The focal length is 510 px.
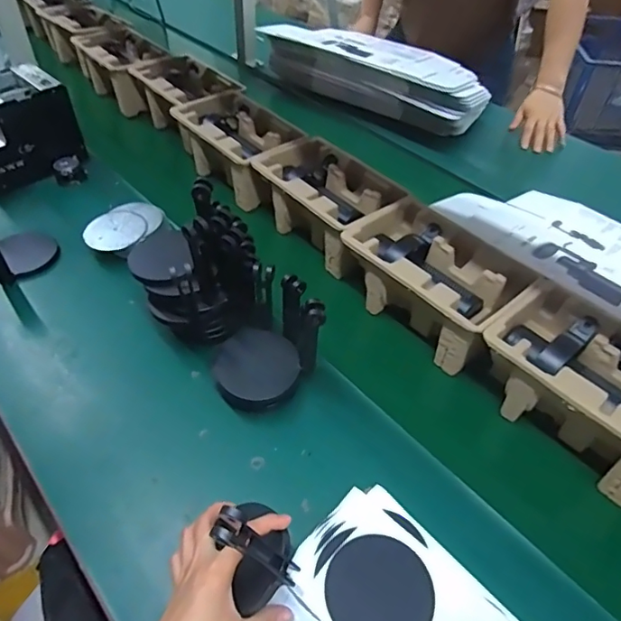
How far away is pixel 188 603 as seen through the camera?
0.40 metres

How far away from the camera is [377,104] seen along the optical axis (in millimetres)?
1156

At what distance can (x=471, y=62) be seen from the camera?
1314 mm

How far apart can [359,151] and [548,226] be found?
26.06 inches

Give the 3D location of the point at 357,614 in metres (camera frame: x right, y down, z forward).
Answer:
(0.041, 0.264, 0.440)

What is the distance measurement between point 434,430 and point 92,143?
43.11 inches

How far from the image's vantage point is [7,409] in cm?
61.0

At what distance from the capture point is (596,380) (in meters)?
0.54

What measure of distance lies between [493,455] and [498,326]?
17.7 cm

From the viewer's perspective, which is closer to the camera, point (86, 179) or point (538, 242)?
point (538, 242)

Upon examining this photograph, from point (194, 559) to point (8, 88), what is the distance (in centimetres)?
88.0

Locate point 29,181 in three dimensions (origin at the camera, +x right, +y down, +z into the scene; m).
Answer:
(-0.504, -0.230, 0.901)

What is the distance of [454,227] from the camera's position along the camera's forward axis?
69.7 centimetres

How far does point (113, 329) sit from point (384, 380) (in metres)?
0.38

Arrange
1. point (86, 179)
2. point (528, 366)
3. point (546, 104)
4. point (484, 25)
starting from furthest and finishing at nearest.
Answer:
1. point (484, 25)
2. point (546, 104)
3. point (86, 179)
4. point (528, 366)

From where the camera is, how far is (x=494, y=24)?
1.26 meters

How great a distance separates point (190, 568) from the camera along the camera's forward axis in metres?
0.43

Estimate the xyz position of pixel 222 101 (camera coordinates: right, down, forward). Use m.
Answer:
(-0.169, -0.399, 0.972)

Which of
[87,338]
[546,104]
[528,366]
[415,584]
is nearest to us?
[415,584]

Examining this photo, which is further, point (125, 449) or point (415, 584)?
point (125, 449)

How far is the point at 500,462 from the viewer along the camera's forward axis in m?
0.64

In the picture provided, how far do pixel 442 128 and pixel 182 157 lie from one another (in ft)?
1.81

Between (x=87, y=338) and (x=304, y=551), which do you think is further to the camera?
(x=87, y=338)
